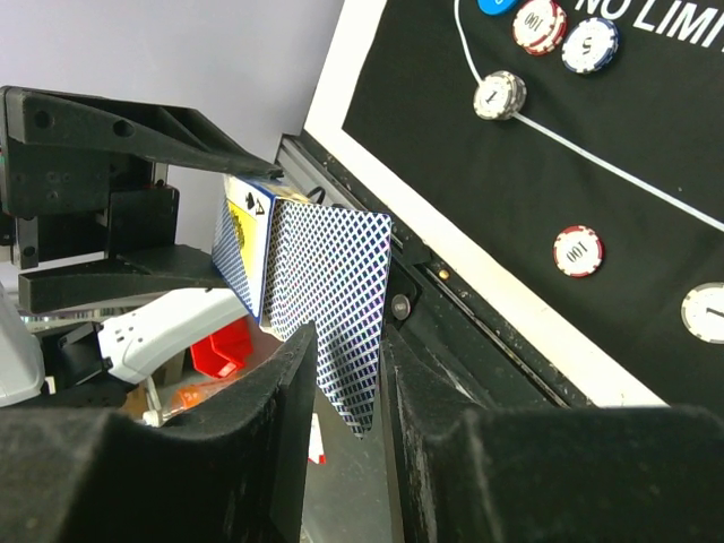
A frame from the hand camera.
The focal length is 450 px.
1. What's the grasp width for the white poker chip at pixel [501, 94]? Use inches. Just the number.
1.6
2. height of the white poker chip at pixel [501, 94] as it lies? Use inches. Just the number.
1.0
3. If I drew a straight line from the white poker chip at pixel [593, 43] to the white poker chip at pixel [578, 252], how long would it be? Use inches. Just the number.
6.4
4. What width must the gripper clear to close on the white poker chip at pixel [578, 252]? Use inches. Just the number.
1.6
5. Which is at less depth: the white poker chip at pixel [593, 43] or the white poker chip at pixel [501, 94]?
white poker chip at pixel [593, 43]
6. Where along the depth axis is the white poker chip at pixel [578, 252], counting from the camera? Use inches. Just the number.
14.4
